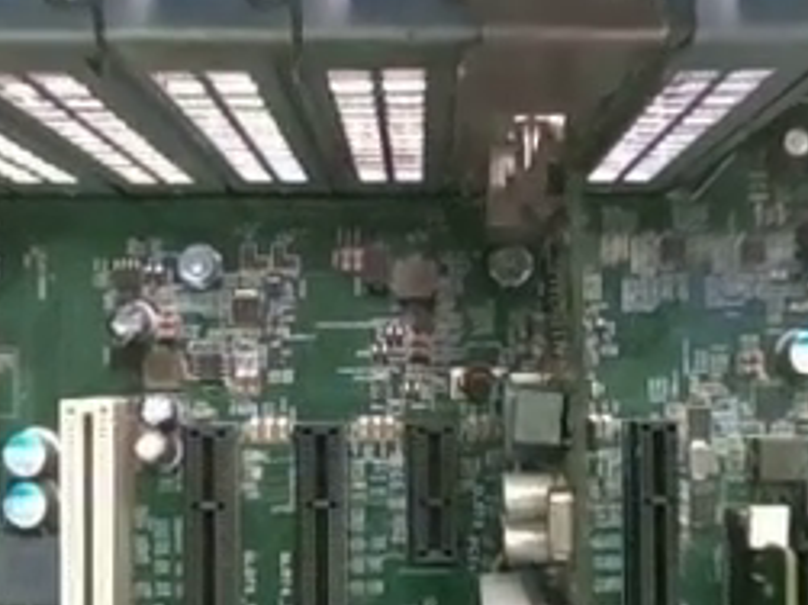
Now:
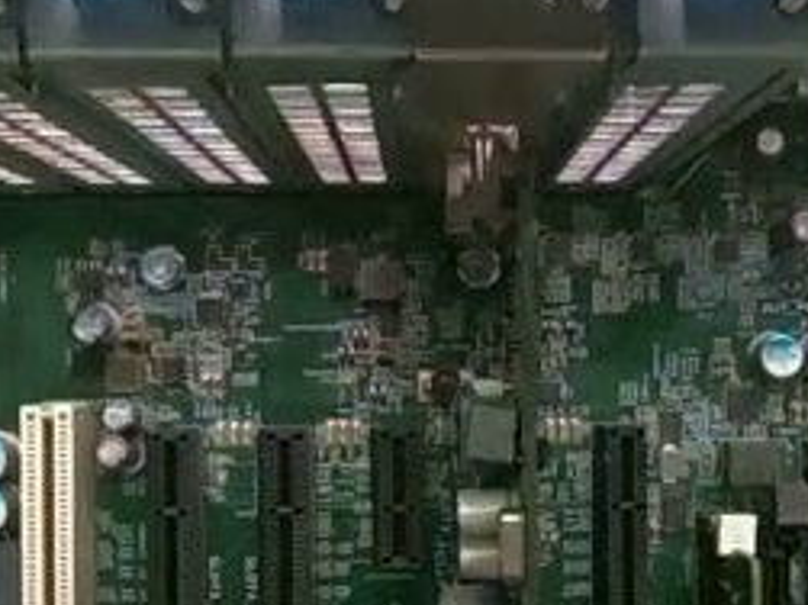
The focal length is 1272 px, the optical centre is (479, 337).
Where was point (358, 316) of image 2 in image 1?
[393, 314]
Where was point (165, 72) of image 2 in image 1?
[234, 55]
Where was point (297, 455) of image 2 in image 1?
[332, 450]
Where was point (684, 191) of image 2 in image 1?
[711, 192]
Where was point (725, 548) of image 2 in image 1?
[758, 541]
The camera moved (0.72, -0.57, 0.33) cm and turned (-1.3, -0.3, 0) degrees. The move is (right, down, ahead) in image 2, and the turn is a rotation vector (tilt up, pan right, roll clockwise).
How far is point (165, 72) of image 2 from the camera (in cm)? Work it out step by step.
Match in image 1: (234, 55)
Lens distortion: small
Without the rotation = (234, 55) rotated by (1.3, 0.3, 0) degrees = (240, 25)
Parallax in x = 240 − 165 = 75 px
Pixels from centre = 240 − 479 = -239 px
Depth = (focal length × move right − pixels from centre × move ahead) ÷ parallax = (1272 × 0.72 − (-239) × 0.33) ÷ 75 = (915.84 − (-78.87)) ÷ 75 = 994.71 ÷ 75 = 13.3 cm
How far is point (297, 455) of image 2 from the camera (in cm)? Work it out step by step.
Match in image 1: (332, 450)
Lens distortion: small
Without the rotation = (332, 450) rotated by (1.3, 0.3, 0) degrees = (339, 421)
Parallax in x = 339 − 297 = 42 px
Pixels from centre = 339 − 479 = -140 px
Depth = (focal length × move right − pixels from centre × move ahead) ÷ parallax = (1272 × 0.72 − (-140) × 0.33) ÷ 42 = (915.84 − (-46.2)) ÷ 42 = 962.04 ÷ 42 = 22.9 cm
